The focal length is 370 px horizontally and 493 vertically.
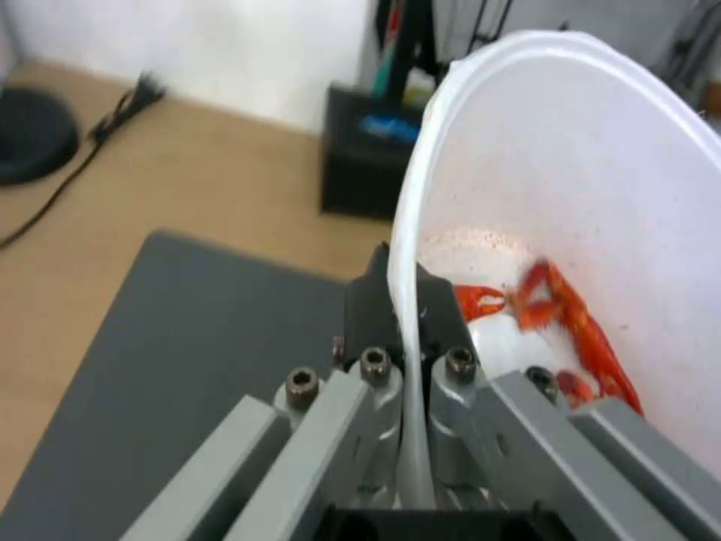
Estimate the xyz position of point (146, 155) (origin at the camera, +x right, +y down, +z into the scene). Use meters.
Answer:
(-0.328, -0.135, 0.560)

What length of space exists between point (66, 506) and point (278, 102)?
0.508m

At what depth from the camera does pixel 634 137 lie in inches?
7.63

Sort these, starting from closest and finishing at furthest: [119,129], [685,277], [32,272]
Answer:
[685,277] → [32,272] → [119,129]

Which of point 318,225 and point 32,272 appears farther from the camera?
point 318,225

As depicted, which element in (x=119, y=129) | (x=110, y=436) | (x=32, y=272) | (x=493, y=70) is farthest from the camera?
(x=119, y=129)

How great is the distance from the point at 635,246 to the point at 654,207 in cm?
1.9

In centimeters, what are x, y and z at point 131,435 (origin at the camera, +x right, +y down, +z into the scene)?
(-21.7, 11.8, 34.5)

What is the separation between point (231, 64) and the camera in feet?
1.961

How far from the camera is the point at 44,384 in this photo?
351 millimetres

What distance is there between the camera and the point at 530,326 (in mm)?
218

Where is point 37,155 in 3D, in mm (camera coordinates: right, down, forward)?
(-429, -117, 482)

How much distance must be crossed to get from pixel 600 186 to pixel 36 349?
0.505 metres

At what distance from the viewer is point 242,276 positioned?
1.561ft

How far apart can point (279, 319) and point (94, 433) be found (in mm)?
203

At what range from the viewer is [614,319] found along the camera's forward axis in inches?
8.61

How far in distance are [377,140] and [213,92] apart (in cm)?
30.5

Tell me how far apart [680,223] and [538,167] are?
0.078m

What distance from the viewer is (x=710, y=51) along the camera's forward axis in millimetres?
1481

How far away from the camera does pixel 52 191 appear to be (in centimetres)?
47.8

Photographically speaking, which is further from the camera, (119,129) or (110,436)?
(119,129)

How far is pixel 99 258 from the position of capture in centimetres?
44.5
